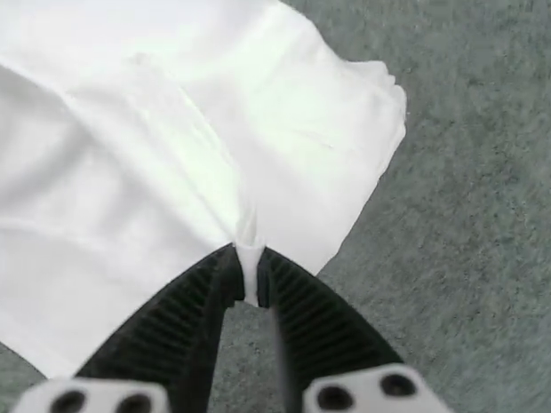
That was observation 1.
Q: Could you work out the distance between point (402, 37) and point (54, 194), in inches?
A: 8.4
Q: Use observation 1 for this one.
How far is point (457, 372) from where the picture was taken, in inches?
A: 11.8
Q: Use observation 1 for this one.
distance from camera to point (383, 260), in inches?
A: 10.5
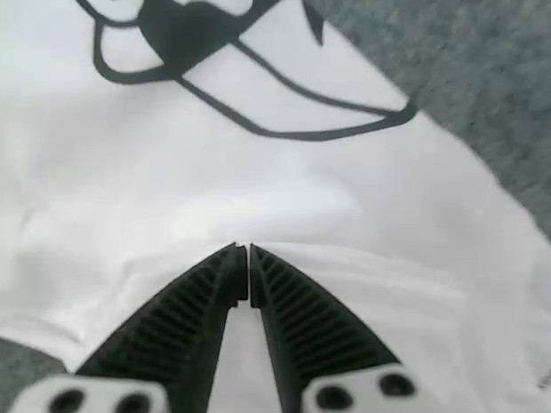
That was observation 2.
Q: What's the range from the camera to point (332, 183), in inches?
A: 5.5
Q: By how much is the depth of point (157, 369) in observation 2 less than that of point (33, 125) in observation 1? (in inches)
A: 4.5
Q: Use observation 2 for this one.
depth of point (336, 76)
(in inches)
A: 5.5
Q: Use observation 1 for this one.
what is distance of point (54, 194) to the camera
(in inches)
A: 8.1
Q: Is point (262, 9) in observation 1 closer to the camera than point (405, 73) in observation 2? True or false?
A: False
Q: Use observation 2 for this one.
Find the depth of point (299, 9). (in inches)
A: 5.3
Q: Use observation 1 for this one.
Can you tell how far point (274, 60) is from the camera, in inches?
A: 8.6
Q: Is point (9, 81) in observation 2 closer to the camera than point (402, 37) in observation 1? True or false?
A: True
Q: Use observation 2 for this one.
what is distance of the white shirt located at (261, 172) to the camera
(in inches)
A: 5.4
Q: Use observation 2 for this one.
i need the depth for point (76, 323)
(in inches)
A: 5.0
